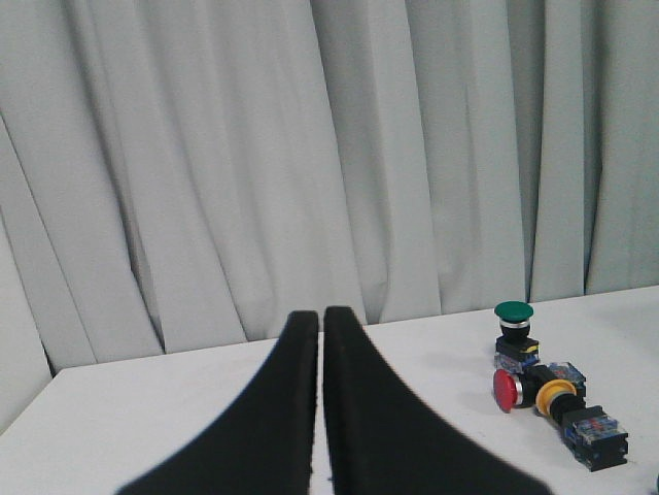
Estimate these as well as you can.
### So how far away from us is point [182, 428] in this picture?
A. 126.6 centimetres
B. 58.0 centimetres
B

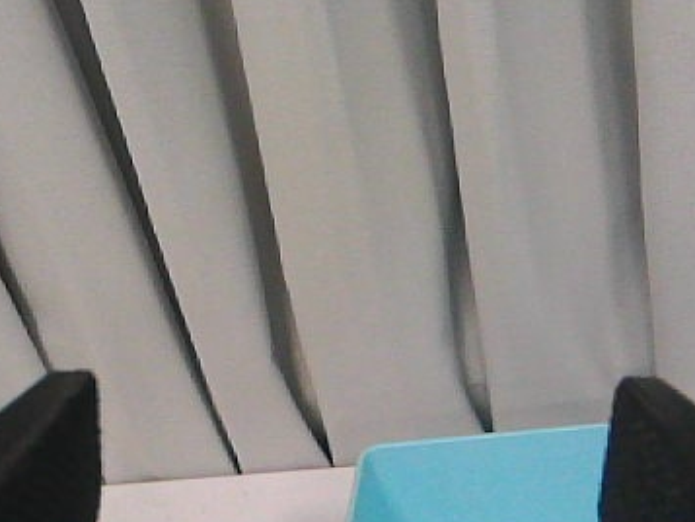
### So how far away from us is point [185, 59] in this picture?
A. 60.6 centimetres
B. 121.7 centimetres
A

